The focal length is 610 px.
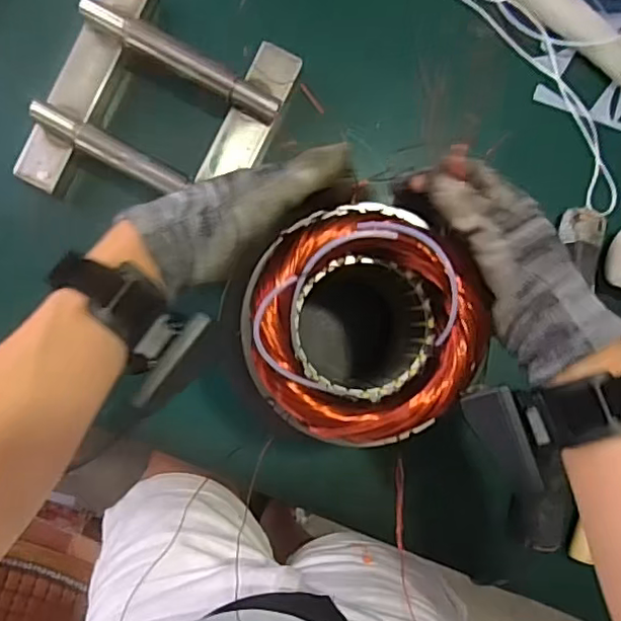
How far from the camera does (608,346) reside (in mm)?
342

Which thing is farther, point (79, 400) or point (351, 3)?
point (351, 3)

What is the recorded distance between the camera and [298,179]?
355 mm

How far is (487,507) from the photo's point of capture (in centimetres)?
57.6

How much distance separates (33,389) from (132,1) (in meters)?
0.374

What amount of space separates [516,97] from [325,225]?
292 mm

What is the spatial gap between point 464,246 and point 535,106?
0.261 meters

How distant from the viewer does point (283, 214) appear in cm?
36.1

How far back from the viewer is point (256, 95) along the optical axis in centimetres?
52.2

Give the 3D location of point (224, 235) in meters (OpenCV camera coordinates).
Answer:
(-0.049, -0.040, 0.344)

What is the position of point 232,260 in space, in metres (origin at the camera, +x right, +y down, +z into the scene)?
(-0.046, -0.027, 0.358)

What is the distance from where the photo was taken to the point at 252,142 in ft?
1.779

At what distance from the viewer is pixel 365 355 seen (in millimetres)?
537

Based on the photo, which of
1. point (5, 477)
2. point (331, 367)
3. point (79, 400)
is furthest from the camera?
point (331, 367)

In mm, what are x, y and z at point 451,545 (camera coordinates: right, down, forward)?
(131, 223, 570)

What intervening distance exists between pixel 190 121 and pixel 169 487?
0.368m

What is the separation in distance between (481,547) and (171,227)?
43.1 centimetres

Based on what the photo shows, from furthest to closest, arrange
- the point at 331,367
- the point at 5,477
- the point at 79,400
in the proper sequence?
1. the point at 331,367
2. the point at 79,400
3. the point at 5,477

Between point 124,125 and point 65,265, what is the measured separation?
29.2cm

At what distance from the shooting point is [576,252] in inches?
21.77

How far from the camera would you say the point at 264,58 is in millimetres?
539

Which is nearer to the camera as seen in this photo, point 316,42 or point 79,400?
point 79,400

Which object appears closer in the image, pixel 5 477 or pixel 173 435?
pixel 5 477
